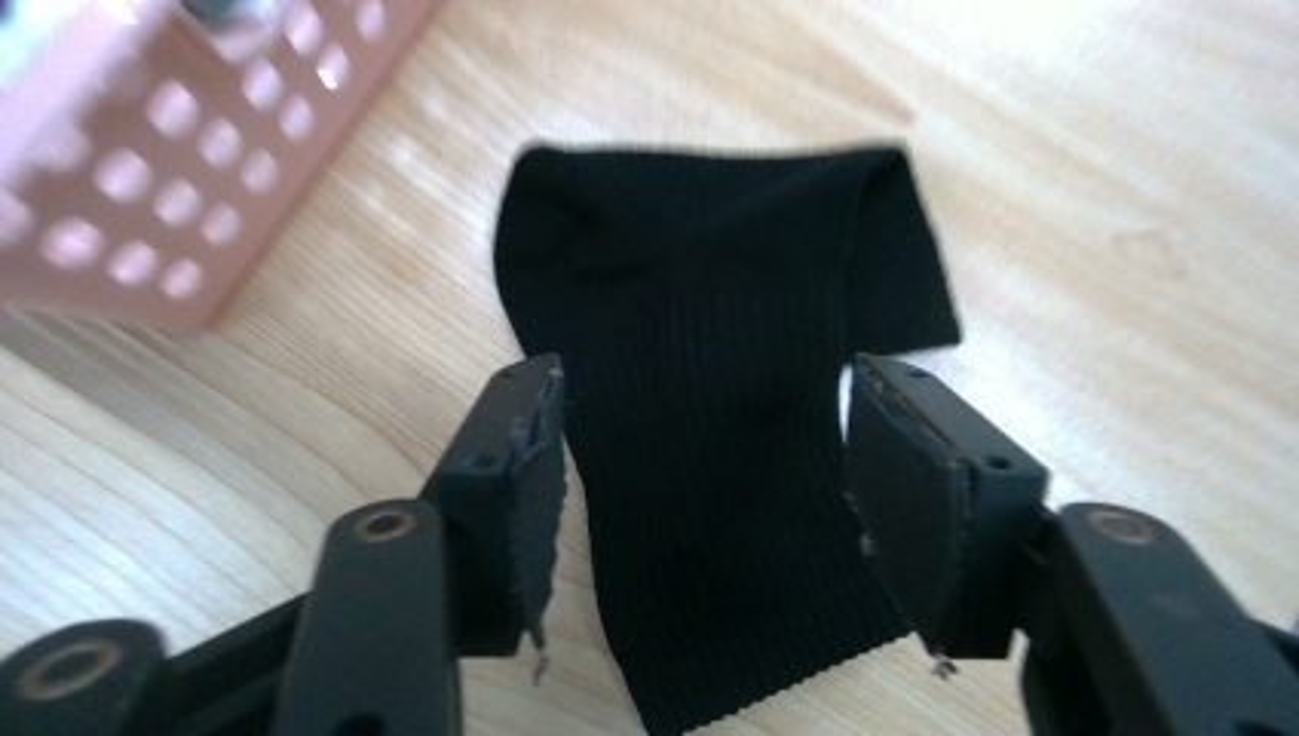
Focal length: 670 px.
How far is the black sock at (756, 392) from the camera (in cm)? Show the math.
Real size ≈ 13.6 cm
Opposite edges: (682, 155), (841, 662)
Apparent size = √((841 − 682)² + (662 − 155)²) = 531 px
Distance = focal length × real size / apparent size = 670 × 13.6 / 531 = 17.2 cm
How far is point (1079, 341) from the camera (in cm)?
17.7
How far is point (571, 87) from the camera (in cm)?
18.0
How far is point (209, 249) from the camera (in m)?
0.153
